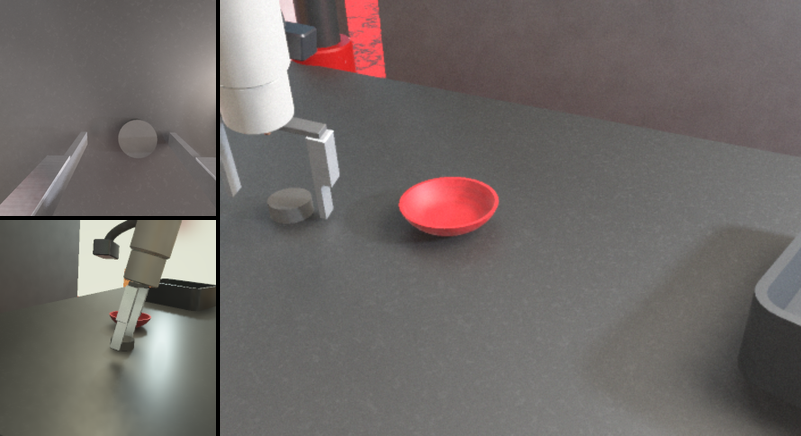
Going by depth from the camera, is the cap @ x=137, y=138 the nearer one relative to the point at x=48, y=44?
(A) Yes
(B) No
(A) Yes
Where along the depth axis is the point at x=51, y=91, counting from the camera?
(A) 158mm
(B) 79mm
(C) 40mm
(A) 158mm
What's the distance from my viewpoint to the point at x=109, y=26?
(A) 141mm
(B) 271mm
(A) 141mm
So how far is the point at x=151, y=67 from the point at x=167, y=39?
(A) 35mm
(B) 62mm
(A) 35mm
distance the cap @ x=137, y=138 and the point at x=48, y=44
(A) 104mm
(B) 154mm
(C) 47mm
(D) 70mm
(B) 154mm
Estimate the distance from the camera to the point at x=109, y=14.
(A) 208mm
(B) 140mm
(B) 140mm
